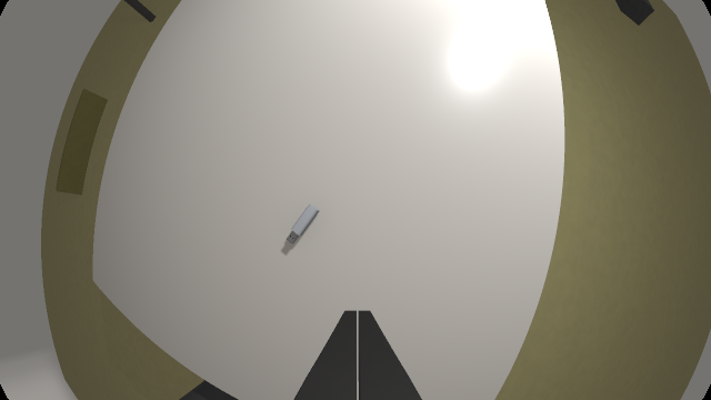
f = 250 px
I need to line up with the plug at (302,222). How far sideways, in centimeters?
left 5.5 cm
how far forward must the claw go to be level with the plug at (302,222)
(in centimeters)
10.9 cm
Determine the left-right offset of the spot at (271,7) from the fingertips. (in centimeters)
left 13.8 cm
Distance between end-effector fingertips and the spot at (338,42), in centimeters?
30.8 cm
